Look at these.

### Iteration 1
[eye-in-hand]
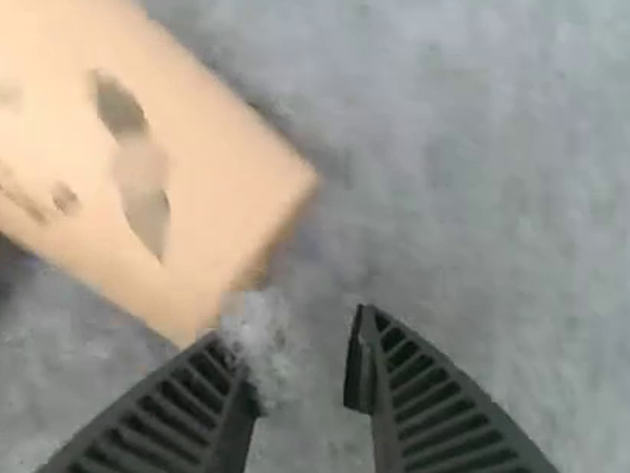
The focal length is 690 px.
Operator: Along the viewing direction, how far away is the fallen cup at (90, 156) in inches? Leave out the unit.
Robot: 5.6
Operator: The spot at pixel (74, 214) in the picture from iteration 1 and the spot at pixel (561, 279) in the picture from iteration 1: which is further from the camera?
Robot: spot at pixel (561, 279) in the picture from iteration 1
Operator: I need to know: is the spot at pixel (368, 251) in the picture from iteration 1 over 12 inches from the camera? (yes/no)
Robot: No

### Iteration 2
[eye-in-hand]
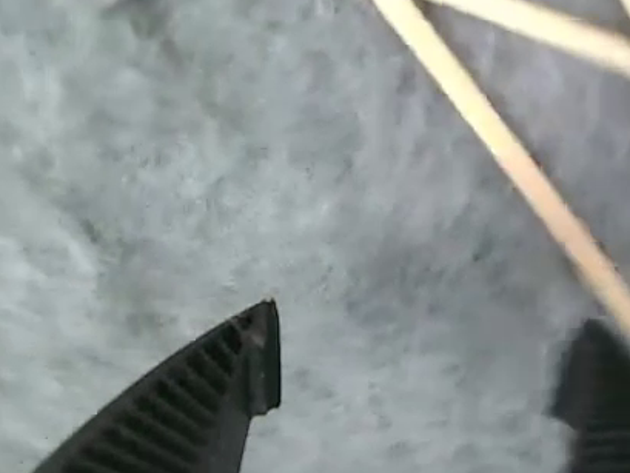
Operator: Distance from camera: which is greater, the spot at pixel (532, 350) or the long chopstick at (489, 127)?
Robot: spot at pixel (532, 350)
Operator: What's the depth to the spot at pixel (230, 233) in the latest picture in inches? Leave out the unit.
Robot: 6.0
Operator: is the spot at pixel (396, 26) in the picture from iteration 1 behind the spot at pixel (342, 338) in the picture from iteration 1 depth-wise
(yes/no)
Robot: Yes
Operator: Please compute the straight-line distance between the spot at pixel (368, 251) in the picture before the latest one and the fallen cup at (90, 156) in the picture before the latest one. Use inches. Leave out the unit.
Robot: 3.5
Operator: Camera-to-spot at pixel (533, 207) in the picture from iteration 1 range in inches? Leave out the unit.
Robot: 8.4
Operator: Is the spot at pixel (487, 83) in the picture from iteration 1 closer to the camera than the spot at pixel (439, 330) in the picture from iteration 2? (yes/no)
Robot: No
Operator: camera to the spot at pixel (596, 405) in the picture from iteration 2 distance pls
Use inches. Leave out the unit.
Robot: 4.0
